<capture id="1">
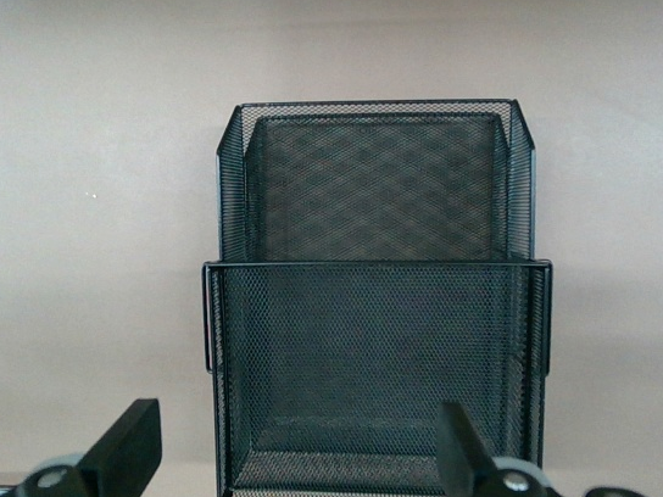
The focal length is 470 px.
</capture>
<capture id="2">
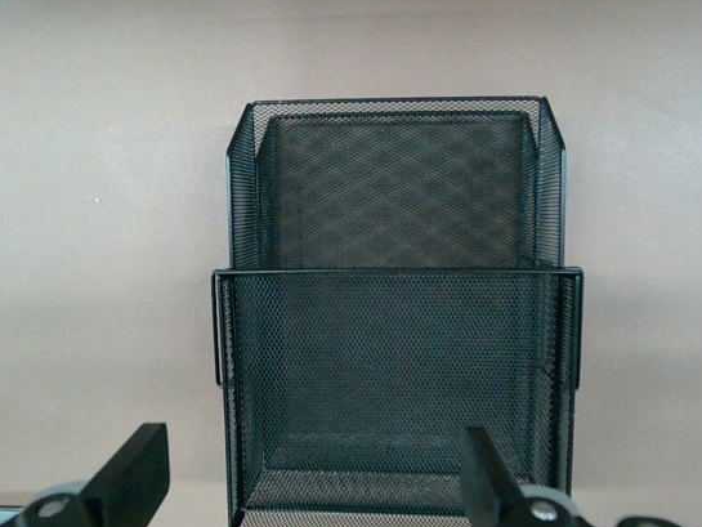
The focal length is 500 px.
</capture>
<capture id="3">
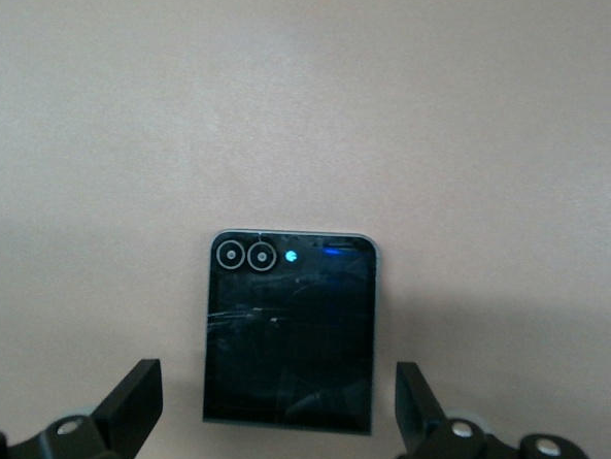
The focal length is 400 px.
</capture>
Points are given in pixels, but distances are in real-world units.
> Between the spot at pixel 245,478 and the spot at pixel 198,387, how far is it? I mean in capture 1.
15.0 centimetres
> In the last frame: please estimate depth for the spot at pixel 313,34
18.2 centimetres
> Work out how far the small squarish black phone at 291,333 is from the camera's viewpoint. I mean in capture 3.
17.0 centimetres
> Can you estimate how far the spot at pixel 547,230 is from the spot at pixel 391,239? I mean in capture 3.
6.7 centimetres
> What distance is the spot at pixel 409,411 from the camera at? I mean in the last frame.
12.9 centimetres
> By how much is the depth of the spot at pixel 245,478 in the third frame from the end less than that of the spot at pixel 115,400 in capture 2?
13.1 centimetres
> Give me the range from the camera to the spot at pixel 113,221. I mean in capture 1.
51.4 centimetres
